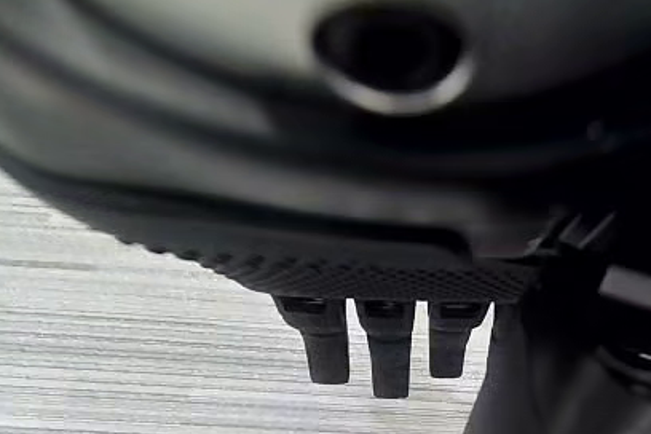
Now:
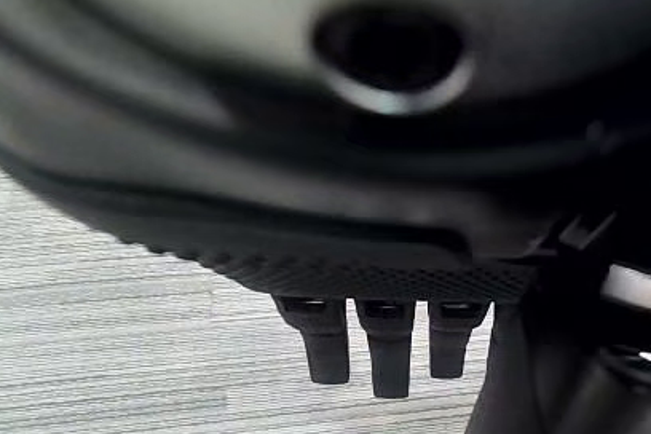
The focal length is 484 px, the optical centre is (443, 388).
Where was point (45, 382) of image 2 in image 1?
[153, 323]
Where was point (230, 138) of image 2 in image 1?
on the gripper
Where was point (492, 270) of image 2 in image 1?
on the gripper
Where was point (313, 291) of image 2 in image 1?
on the gripper
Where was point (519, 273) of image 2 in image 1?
on the gripper
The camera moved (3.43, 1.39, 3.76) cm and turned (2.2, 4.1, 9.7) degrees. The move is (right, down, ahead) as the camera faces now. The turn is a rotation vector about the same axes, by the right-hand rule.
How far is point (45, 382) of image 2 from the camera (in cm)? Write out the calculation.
In image 1: (153, 323)
Lens distortion: small
Corrected for the turn = (153, 323) rotated by (-2.2, -4.1, -9.7) degrees = (99, 394)
Parallax in x = 99 - 45 = 54 px
Pixels from centre = 99 - 443 = -344 px
Depth = (focal length * move right - pixels from centre * move ahead) / parallax = (484 * 3.43 - (-344) * 3.76) / 54 = (1660.12 - (-1293.44)) / 54 = 2953.56 / 54 = 54.7 cm
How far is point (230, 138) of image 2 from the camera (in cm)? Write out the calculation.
In image 1: it moves with the camera, so can't triangulate
Depth ~ 5.0 cm
